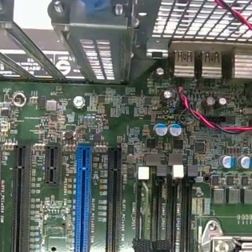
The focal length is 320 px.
<question>Tell me the distance from the viewpoint to point column 74, row 197. Answer in a sentence.</question>
<answer>The z-distance from the camera to point column 74, row 197 is 0.215 m.</answer>
<question>How far away does point column 38, row 65 sit from the point where this was shot? Answer in a sentence.</question>
<answer>In this image, the depth of point column 38, row 65 is roughly 0.178 m.</answer>
<question>the depth at point column 201, row 111? Answer in a sentence.</question>
<answer>Point column 201, row 111 sits 0.217 m from the camera.</answer>
<question>What's the camera depth reading for point column 214, row 70? Answer in a sentence.</question>
<answer>The camera depth at point column 214, row 70 is 0.204 m.</answer>
<question>Determine whether point column 209, row 242 is positioned at a distance of less than 0.28 m from the camera. Answer yes or no.</question>
<answer>yes</answer>
<question>Next, the distance between point column 216, row 121 and point column 218, row 149. Answer in a sentence.</question>
<answer>Between point column 216, row 121 and point column 218, row 149, the distance is 0.022 m.</answer>
<question>How far away from the viewer does point column 218, row 149 sit? Answer in a sentence.</question>
<answer>Point column 218, row 149 is at a depth of 0.217 m.</answer>
<question>Report the depth value at point column 216, row 121. Answer in a sentence.</question>
<answer>From where the picture was taken, point column 216, row 121 is about 0.210 m away.</answer>
